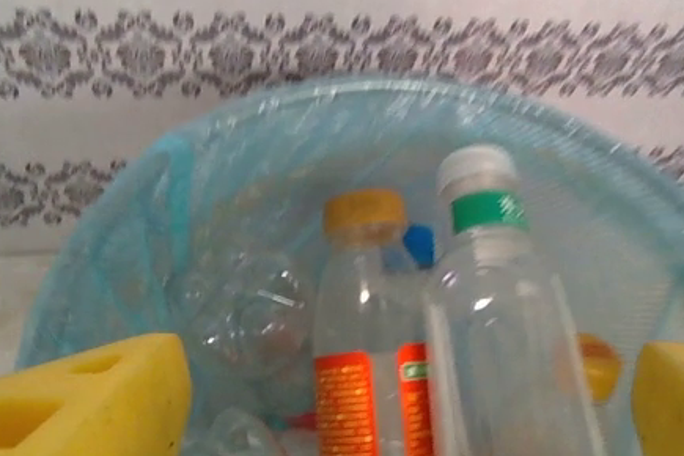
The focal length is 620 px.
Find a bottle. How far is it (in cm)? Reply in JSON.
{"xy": [519, 452], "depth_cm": 21.8}
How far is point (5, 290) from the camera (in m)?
0.50
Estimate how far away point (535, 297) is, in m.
0.26
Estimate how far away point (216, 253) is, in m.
0.28
